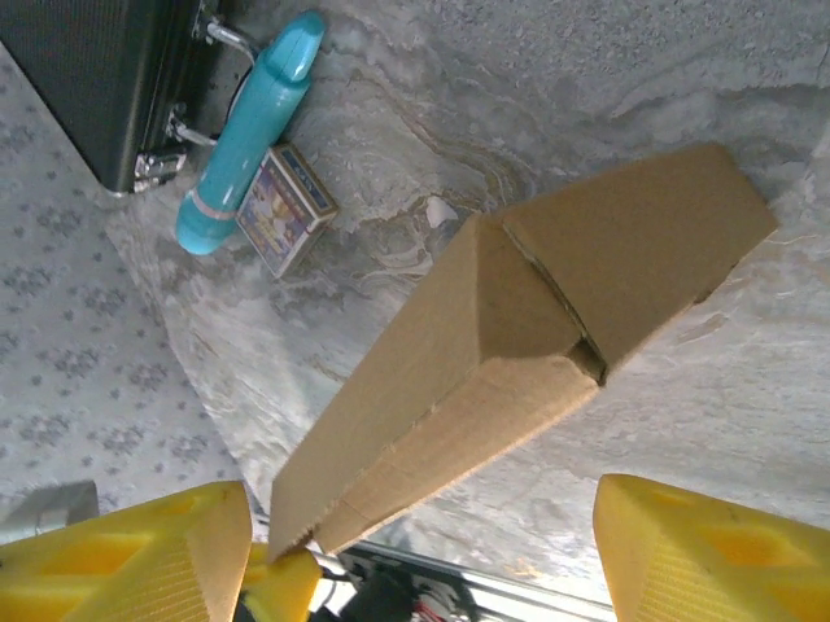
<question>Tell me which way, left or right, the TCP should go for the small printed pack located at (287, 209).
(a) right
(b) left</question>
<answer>(b)</answer>
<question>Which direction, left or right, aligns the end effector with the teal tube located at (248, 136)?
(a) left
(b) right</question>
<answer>(a)</answer>
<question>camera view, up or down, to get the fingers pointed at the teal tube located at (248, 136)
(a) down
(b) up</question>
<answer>(b)</answer>
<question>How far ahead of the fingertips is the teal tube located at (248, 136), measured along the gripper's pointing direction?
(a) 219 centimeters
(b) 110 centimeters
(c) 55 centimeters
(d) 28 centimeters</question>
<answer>(d)</answer>
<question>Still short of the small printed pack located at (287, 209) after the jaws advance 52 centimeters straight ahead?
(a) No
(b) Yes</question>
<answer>(a)</answer>
